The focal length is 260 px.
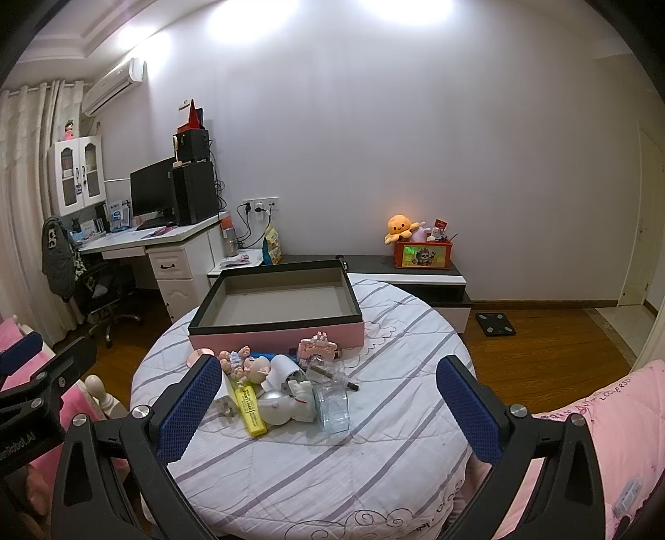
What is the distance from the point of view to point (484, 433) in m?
0.061

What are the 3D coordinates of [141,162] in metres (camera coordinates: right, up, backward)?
(-1.526, 1.007, -1.512)

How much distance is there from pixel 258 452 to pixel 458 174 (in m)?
1.636

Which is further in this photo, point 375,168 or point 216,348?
point 375,168

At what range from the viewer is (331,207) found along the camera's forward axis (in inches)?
60.31

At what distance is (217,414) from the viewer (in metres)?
0.279

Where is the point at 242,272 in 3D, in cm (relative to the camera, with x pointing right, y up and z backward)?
(-19.7, 2.8, -57.0)

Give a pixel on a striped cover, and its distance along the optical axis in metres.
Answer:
(333,470), 0.215 metres

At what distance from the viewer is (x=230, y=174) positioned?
1506 millimetres

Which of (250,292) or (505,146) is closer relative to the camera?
(250,292)

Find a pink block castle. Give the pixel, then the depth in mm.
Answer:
(318, 351), 343 mm

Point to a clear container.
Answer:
(331, 405)

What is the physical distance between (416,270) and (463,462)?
1.257 metres

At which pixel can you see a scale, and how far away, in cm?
(495, 324), 146.1 cm

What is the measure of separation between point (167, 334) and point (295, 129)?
4.537 feet

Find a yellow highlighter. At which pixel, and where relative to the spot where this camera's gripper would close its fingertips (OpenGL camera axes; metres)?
(249,409), offset (-0.096, -0.117, -0.150)

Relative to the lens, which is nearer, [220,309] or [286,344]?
[286,344]

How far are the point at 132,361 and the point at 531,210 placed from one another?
2894 millimetres

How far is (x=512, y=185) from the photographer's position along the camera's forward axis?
49.71 inches

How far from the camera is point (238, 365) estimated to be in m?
0.327

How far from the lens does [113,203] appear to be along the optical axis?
1.679 m

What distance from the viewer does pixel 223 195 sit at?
1576 mm
